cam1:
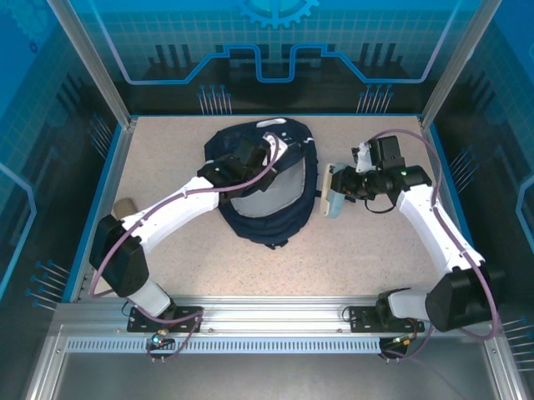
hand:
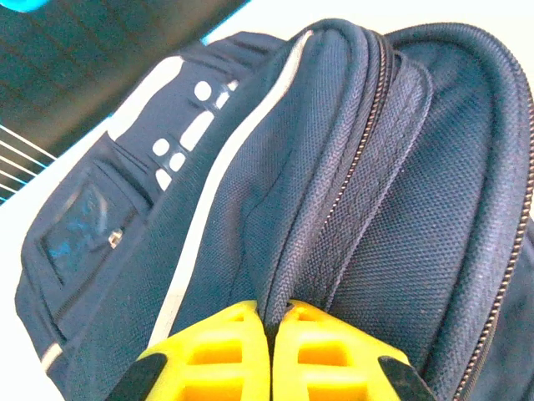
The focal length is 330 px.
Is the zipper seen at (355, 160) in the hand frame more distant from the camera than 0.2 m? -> Nope.
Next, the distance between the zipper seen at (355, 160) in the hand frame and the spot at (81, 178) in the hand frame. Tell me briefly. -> Approximately 0.309 m.
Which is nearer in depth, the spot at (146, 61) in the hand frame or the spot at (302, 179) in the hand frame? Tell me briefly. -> Going with the spot at (302, 179) in the hand frame.
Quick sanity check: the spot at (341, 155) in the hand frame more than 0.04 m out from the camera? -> Yep.
